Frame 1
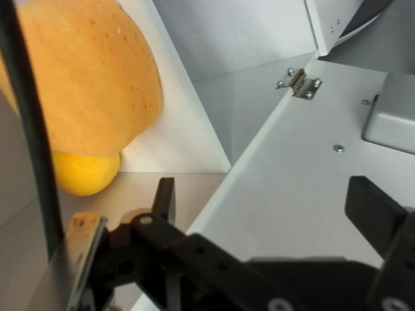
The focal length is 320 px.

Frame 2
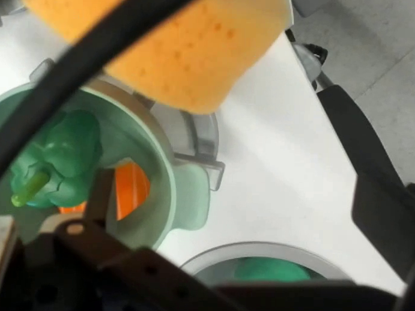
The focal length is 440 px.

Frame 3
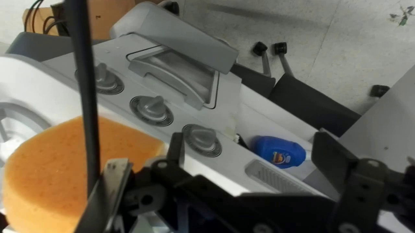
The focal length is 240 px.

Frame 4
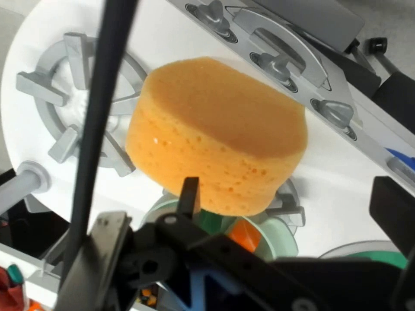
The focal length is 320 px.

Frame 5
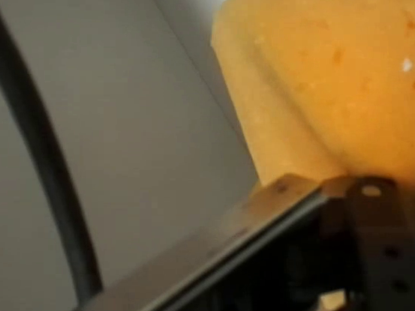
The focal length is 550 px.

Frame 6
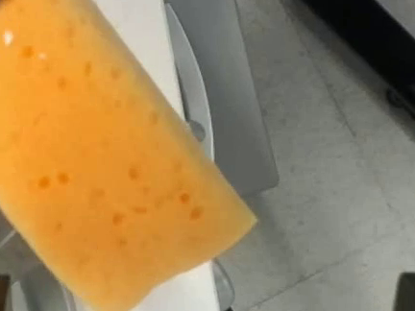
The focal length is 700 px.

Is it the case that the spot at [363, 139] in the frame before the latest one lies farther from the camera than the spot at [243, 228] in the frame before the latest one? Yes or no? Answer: Yes
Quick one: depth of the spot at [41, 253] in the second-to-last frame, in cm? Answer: 38.3
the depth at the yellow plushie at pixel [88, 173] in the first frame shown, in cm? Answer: 30.8
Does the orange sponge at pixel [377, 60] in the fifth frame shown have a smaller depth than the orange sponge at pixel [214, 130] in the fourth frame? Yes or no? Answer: Yes
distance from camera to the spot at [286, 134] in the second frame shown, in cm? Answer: 29.3
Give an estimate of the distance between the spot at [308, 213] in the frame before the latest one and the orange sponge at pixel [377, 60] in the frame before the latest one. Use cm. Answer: 4.5
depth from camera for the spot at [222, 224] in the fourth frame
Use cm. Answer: 27.7
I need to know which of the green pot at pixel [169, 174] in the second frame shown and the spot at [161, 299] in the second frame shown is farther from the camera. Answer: green pot at pixel [169, 174] in the second frame shown
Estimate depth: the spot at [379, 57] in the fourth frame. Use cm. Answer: 91.8
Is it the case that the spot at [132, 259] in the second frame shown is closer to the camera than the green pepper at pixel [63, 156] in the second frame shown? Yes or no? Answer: Yes
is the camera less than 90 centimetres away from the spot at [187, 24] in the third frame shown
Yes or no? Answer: Yes
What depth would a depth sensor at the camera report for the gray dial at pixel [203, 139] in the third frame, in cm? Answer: 30.1
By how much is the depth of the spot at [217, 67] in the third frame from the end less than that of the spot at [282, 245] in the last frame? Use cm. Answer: 98.9
